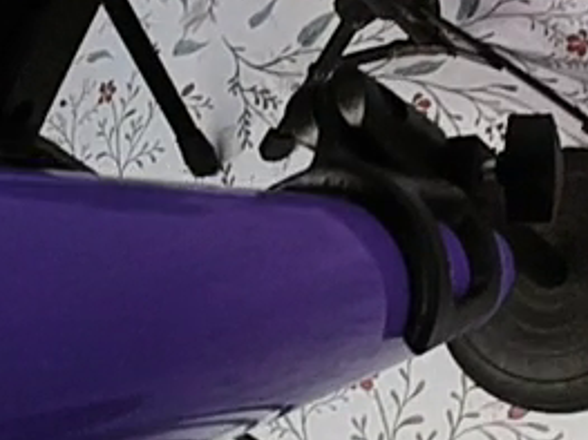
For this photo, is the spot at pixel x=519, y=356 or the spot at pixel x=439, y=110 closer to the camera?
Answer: The spot at pixel x=519, y=356
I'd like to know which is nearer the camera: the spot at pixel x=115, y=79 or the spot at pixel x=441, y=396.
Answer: The spot at pixel x=441, y=396
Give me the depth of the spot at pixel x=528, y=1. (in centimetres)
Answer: Approx. 35.1 centimeters
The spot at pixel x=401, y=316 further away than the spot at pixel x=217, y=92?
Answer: No
